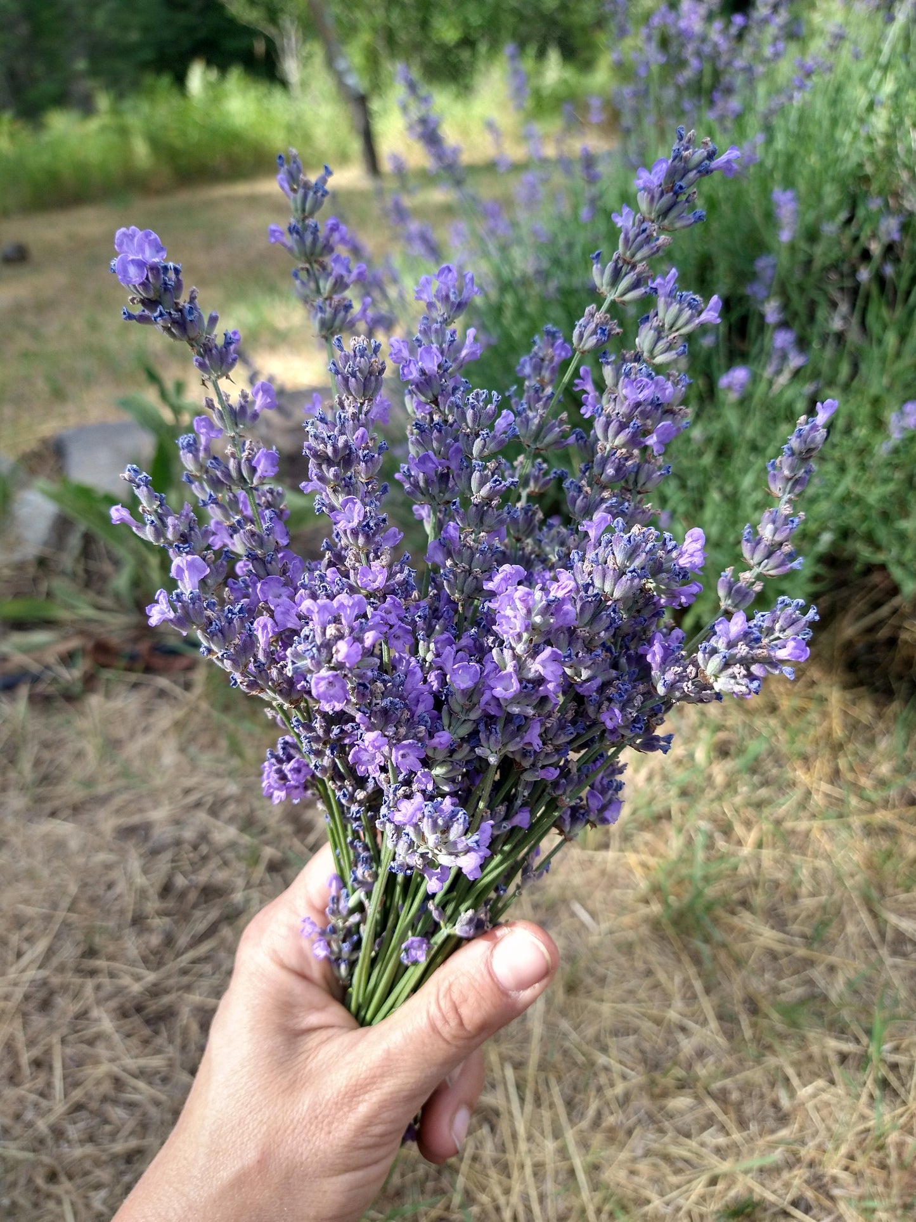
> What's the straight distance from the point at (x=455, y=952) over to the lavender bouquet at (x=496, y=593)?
Around 4.4 in, point to point.
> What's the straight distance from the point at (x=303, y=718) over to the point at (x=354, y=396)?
Around 3.1 in, point to point.
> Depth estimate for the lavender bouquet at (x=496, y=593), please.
8.9 in or so.
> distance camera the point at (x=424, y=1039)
Close to 10.5 in.
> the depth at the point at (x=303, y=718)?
Depth: 9.5 in.
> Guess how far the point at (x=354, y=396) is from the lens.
Maybe 9.2 in.
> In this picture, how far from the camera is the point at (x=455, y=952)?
Looks like 10.8 in.
